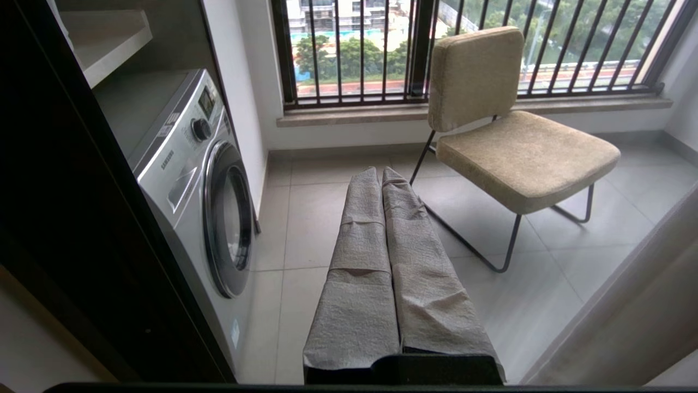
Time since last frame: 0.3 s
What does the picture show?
A gripper with grey-wrapped fingers points into a tiled balcony area with a front-loading washing machine, a beige chair and a barred window.
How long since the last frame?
0.3 s
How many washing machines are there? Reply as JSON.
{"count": 1}
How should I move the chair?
Grip it firmly by the backrest or metal frame and lift it rather than dragging it over the tiles.
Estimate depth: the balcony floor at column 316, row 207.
~1.80 meters.
